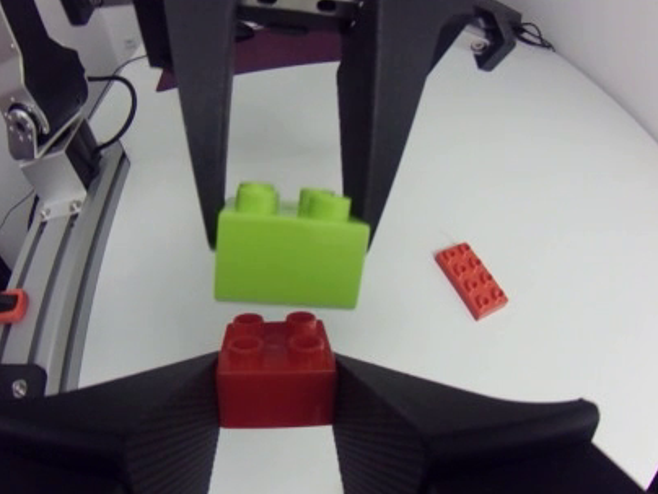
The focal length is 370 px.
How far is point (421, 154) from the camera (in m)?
0.371
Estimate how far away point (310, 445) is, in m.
0.212
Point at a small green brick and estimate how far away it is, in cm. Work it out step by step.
Location: (290, 247)
Edges: (217, 240), (364, 249)
Size in pixels = √((364 − 217)² + (249 − 240)²) = 147 px
Real size ≈ 3.0 cm
Distance from the camera = focal length × real size / size in pixels = 370 × 3.0 / 147 = 7.6 cm
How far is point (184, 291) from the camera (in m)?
0.293
